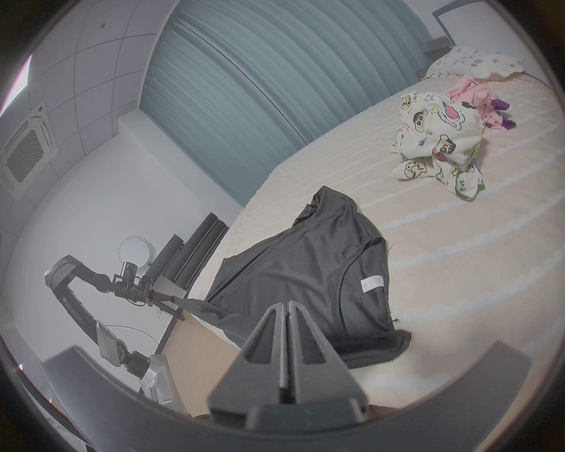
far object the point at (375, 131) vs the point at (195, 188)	the point at (195, 188)
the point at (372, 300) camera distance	17.1 centimeters
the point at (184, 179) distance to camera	208.5 centimeters
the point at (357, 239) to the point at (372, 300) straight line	11.5 centimeters
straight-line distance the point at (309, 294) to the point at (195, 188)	252.5 centimeters
